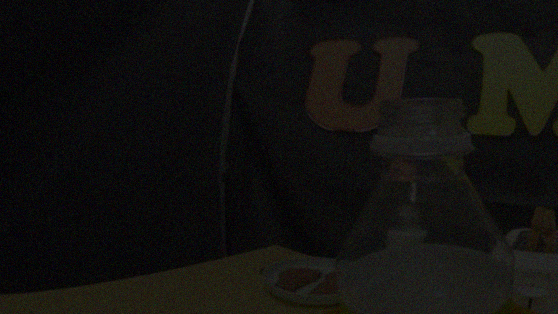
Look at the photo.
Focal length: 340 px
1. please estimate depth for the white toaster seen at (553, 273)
11.3 in
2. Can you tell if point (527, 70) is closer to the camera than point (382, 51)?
yes
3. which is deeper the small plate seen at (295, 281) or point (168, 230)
point (168, 230)
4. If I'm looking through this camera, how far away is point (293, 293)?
22.2 in
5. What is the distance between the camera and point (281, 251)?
35.1 in
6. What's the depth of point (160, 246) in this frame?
36.7 in
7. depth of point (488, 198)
23.1 in
